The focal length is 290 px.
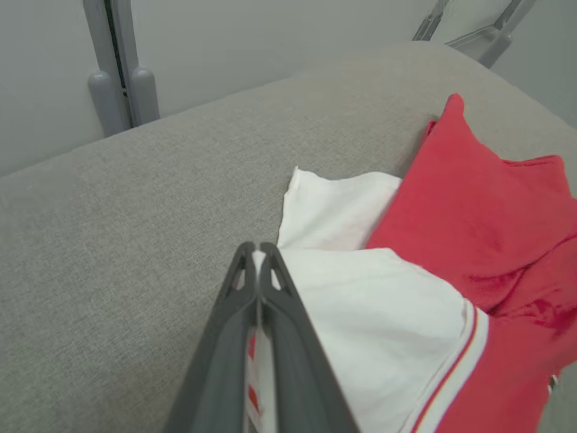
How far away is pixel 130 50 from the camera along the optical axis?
1.480ft

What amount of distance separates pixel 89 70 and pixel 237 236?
0.43 metres

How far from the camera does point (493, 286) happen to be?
19.9 cm

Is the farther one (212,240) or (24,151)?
(24,151)

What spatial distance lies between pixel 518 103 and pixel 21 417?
61.6cm

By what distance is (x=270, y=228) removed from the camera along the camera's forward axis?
0.21 metres

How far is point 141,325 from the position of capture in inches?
6.09

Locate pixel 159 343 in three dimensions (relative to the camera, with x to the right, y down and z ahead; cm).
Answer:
(-7.1, 7.0, 15.2)

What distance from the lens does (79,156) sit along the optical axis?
222 millimetres

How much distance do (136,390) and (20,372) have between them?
6.0cm

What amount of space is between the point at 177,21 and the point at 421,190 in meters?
0.47

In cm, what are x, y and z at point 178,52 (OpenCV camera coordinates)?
(-19.4, -29.1, 50.9)

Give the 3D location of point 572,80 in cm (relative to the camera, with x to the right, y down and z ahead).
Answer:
(86.3, -41.5, 91.9)

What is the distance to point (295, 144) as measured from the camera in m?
0.27

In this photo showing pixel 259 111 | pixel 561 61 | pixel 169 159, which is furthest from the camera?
pixel 561 61

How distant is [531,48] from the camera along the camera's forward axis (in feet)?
3.14

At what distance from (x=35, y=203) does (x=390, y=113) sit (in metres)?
0.35

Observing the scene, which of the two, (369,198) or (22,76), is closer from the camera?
(369,198)

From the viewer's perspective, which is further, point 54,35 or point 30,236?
point 54,35

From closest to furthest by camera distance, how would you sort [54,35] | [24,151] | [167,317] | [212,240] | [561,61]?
[167,317]
[212,240]
[54,35]
[24,151]
[561,61]

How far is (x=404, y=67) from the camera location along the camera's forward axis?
0.43 meters

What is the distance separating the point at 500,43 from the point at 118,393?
1.34 m

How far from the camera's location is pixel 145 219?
19.5 centimetres
